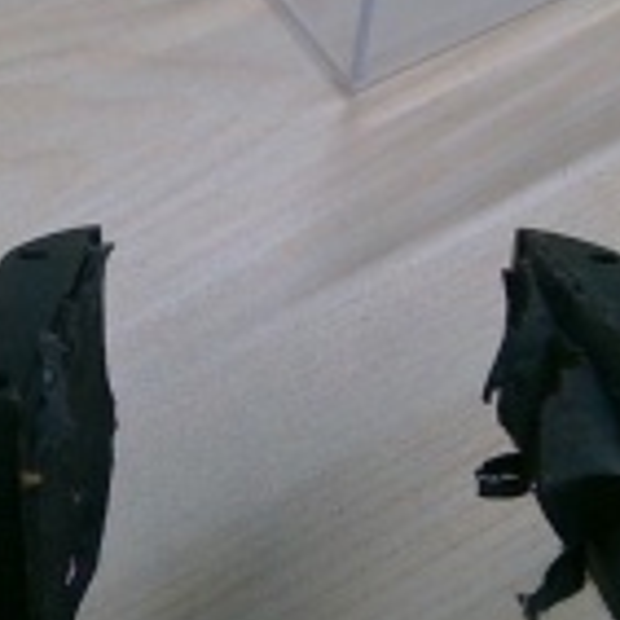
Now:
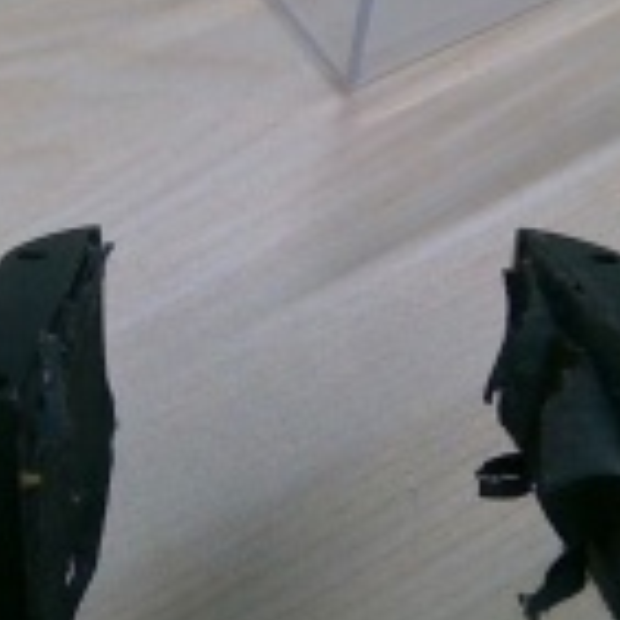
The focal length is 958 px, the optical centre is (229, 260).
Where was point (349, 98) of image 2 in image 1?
[353, 100]
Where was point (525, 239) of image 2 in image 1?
[524, 239]
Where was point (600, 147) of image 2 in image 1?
[603, 146]
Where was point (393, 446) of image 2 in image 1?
[396, 445]
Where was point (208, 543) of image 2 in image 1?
[212, 542]
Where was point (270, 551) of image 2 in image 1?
[273, 550]
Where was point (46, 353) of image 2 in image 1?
on the gripper
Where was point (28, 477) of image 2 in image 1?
on the gripper
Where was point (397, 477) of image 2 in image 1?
[401, 476]
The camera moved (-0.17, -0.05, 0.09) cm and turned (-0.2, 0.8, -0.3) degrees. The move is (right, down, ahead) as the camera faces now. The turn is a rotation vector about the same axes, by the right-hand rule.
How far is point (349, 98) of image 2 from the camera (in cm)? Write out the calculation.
In image 1: (353, 100)
Lens distortion: small
Without the rotation = (353, 100) rotated by (0.2, -0.8, 0.3) degrees = (340, 97)
Shift in x = 340 - 349 = -9 px, too small to triangulate
Depth by eye ~ 18.3 cm
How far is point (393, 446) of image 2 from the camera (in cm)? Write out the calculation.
In image 1: (396, 445)
Lens distortion: small
Without the rotation = (396, 445) rotated by (0.2, -0.8, 0.3) degrees = (381, 442)
Shift in x = 381 - 393 = -12 px
Pixels from centre = 381 - 229 = 152 px
Depth = (focal length * move right - pixels from centre * move ahead) / shift = (958 * (-0.17) - 152 * 0.09) / (-12) = (-162.86 - 13.68) / (-12) = -176.54 / (-12) = 14.7 cm
